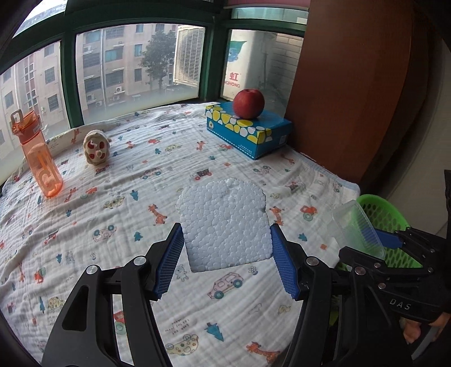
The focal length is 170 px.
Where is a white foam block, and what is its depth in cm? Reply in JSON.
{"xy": [224, 223], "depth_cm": 11.1}
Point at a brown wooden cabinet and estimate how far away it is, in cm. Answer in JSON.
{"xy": [347, 85], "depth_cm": 31.1}
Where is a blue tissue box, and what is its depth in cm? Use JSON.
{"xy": [251, 128], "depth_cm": 40.2}
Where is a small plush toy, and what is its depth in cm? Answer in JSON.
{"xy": [96, 147], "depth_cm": 33.3}
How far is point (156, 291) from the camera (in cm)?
6.1
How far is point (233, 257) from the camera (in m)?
0.102
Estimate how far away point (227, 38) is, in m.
0.608
